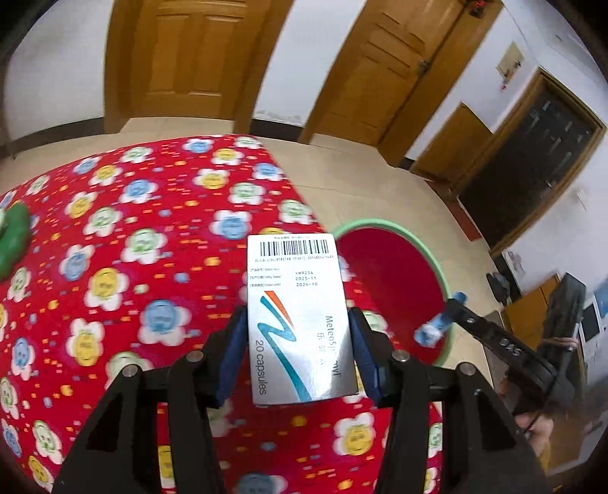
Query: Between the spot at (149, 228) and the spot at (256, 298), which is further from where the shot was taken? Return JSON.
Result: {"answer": "spot at (149, 228)"}
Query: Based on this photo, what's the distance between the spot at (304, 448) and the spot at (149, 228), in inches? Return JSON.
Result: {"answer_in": 8.9}
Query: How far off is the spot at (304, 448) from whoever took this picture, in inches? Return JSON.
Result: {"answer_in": 4.9}
